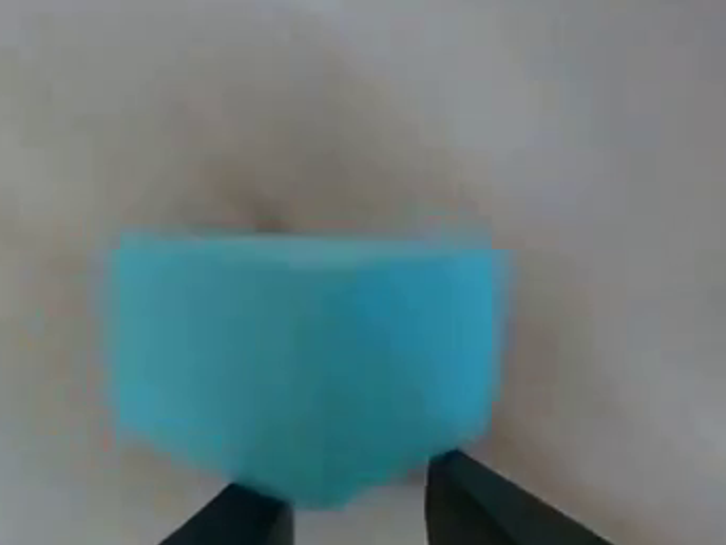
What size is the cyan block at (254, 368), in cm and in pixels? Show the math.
Physical span: about 5.6 cm
Edge pixels: (107, 362), (497, 379)
Span in the image = sqrt((497 - 107)^2 + (379 - 362)^2) = 390 px
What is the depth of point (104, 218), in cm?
9.4
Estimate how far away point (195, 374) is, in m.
0.09
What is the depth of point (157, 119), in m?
0.09
